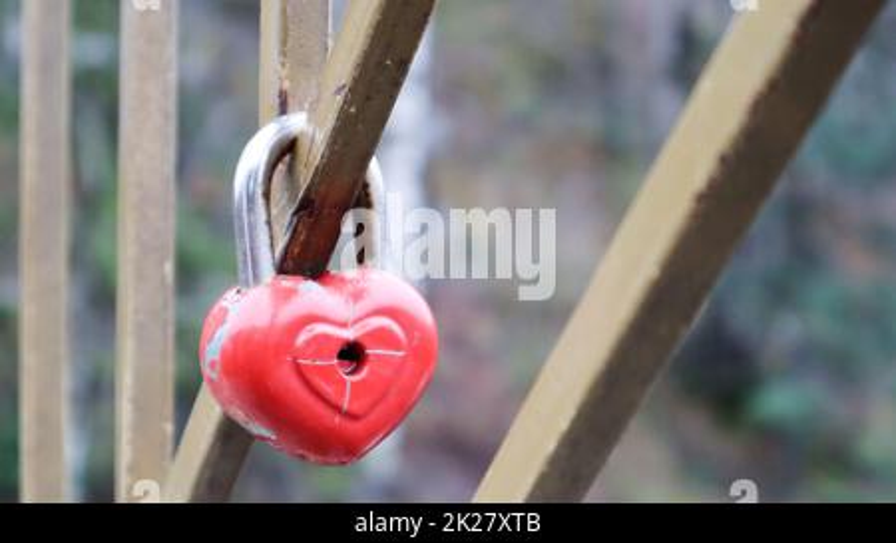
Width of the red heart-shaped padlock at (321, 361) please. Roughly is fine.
6 centimetres
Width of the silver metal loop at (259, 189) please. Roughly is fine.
4 centimetres
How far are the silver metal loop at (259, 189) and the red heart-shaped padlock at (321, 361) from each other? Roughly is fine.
5 centimetres
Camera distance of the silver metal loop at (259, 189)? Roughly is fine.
53 centimetres
